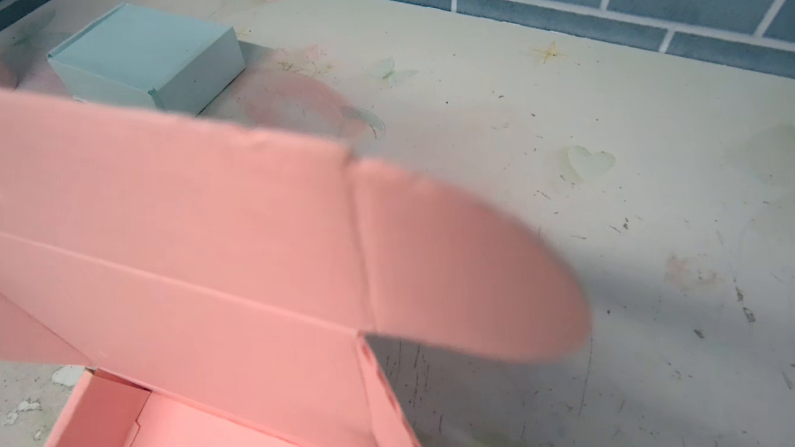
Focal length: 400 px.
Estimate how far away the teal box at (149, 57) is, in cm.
38.7
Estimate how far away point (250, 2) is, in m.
0.499
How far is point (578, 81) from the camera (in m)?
0.356
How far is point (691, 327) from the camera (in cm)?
23.5
